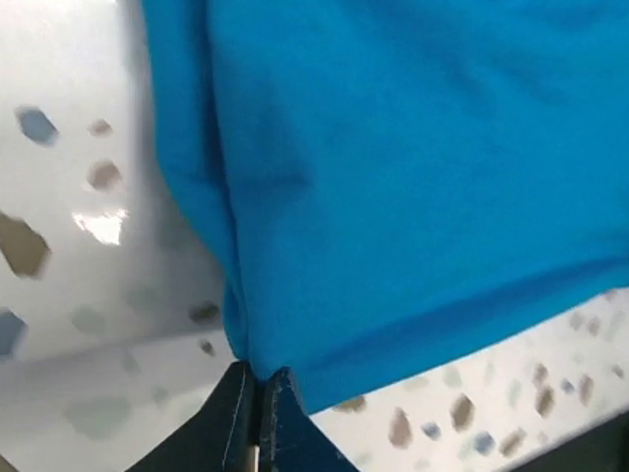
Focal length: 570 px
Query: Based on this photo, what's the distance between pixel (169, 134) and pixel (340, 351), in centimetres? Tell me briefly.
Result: approx 9.2 centimetres
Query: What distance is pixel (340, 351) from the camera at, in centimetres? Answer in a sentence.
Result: It's about 19.7 centimetres away.
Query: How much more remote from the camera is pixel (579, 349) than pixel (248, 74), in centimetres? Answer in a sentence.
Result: My estimate is 16.1 centimetres.
